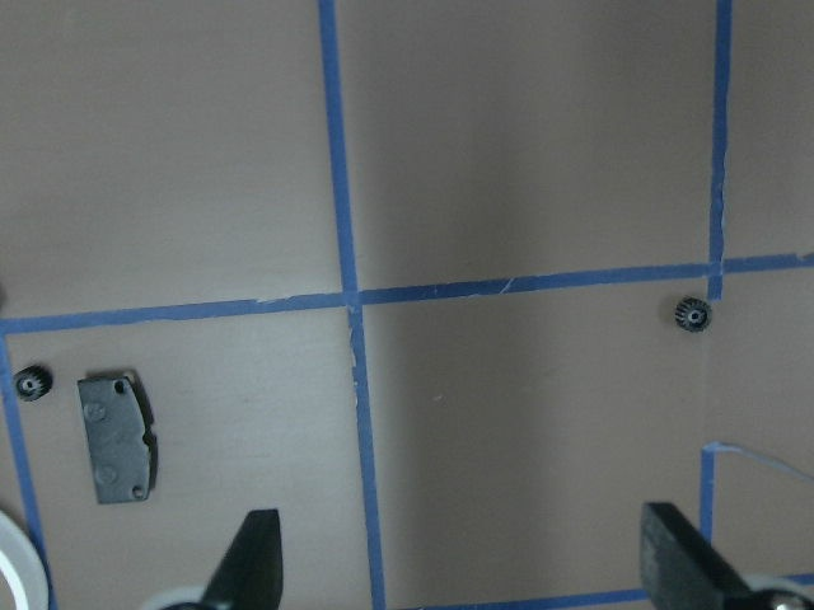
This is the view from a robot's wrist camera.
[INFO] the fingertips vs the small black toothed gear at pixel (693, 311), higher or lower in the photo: lower
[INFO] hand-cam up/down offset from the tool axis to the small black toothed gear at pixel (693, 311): 1.2 inches up
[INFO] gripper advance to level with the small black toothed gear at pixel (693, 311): 9.2 inches
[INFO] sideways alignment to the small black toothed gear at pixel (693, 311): 6.9 inches right
